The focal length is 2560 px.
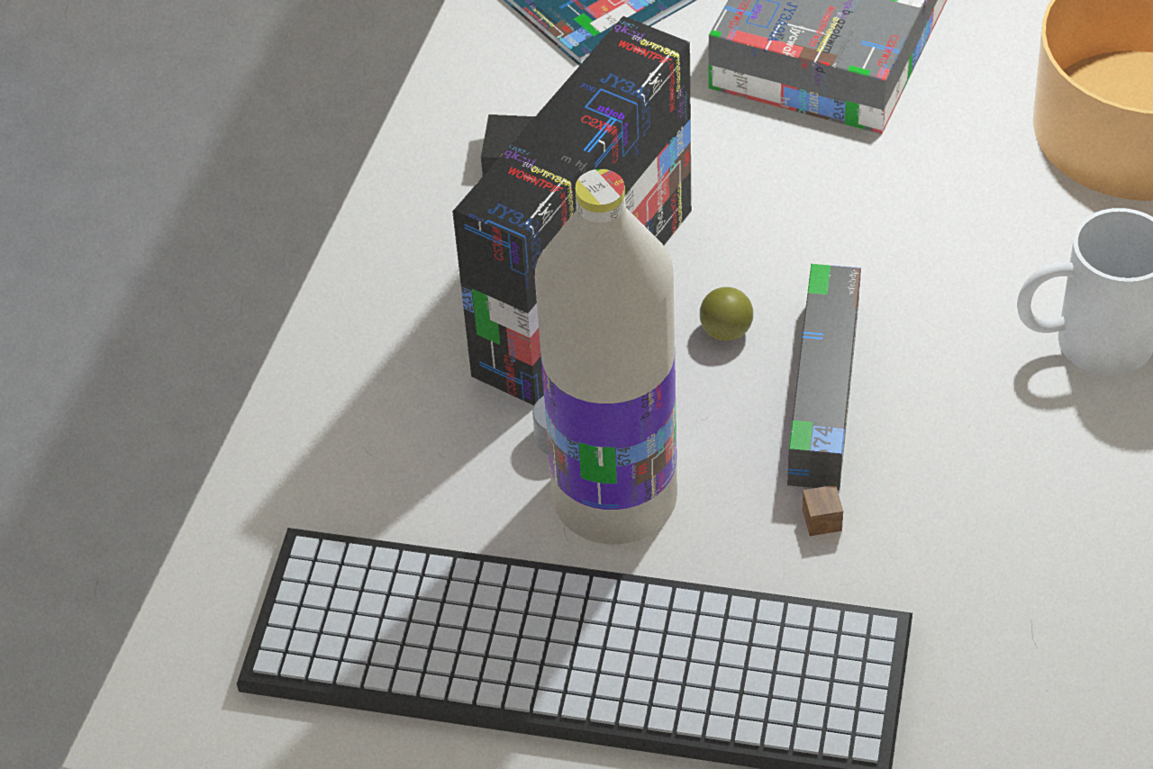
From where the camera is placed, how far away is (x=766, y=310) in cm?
190.3

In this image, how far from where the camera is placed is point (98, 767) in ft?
5.496

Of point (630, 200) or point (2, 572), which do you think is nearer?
point (630, 200)

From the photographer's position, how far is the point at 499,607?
5.662 ft

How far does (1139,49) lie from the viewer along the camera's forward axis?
6.737 feet

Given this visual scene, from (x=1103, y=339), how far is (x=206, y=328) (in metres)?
1.309

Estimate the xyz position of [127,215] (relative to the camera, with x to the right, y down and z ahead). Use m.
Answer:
(-0.523, -0.197, 2.981)

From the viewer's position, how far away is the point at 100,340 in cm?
286.0

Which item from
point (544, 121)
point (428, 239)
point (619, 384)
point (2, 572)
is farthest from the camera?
point (2, 572)

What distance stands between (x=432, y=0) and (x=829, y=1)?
1.242 meters

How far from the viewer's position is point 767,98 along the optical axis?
2.034m

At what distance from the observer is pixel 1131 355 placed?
1.834m

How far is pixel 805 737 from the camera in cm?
164.8

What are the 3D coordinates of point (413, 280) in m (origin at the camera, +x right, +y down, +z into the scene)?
(-0.124, -0.079, 1.936)

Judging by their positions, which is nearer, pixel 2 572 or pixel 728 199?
pixel 728 199

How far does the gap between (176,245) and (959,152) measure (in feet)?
3.994

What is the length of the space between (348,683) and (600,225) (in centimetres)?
36.0
